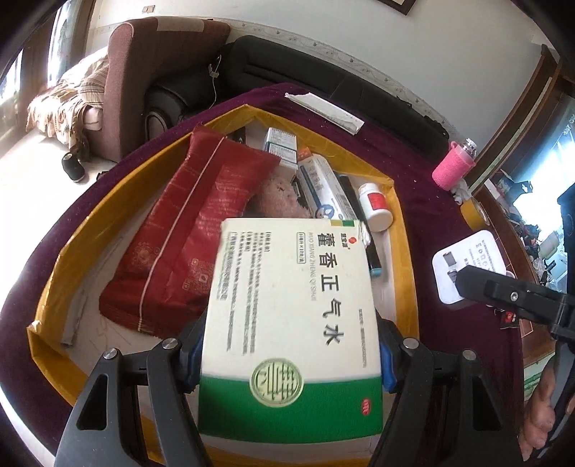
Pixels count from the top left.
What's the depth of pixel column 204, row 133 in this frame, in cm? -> 15.5
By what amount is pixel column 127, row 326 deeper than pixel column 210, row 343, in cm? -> 2.6
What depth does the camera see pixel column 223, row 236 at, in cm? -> 9.5
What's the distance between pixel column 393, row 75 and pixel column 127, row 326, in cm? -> 183.8
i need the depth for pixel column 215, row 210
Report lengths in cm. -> 13.0
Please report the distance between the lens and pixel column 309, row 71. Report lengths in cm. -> 109.6
